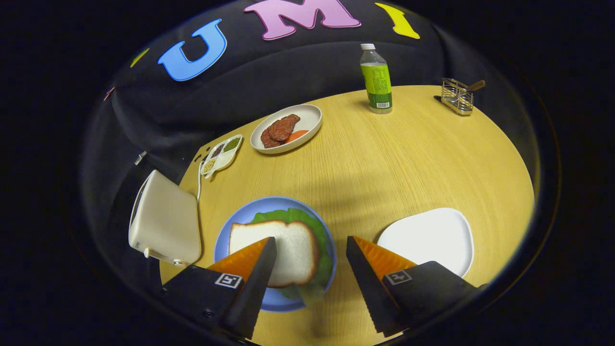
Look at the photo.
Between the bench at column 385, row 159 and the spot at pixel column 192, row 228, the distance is 0.407 metres.
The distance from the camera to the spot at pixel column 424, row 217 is 0.155 metres.
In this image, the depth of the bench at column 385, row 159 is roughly 0.246 metres.
